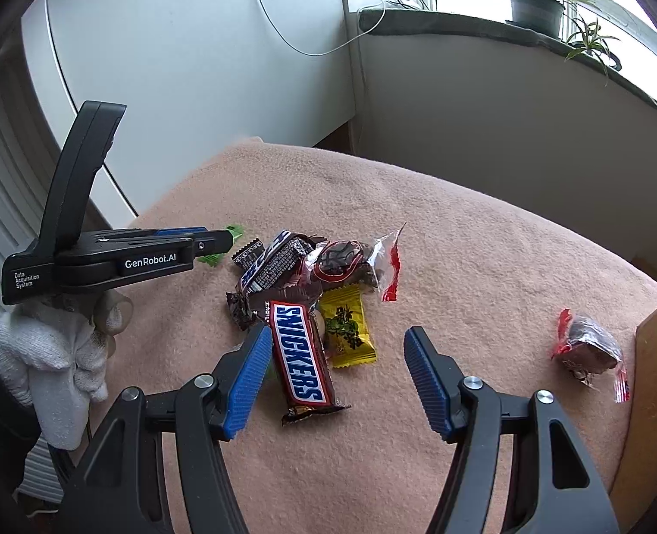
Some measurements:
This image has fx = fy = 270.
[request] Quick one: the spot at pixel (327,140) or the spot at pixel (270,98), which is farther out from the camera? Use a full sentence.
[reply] Comparing the spot at pixel (327,140) and the spot at pixel (270,98), the more distant object is the spot at pixel (327,140).
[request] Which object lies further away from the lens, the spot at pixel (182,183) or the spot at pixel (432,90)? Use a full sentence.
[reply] Between the spot at pixel (182,183) and the spot at pixel (432,90), the greater distance from the camera belongs to the spot at pixel (432,90).
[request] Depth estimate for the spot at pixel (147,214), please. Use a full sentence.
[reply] Relative to the camera, the spot at pixel (147,214) sits at a depth of 28.8cm.
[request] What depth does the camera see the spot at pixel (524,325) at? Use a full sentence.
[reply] Along the camera's viewing axis, the spot at pixel (524,325) is 14.2cm out.
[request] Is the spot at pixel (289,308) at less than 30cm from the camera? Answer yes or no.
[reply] Yes
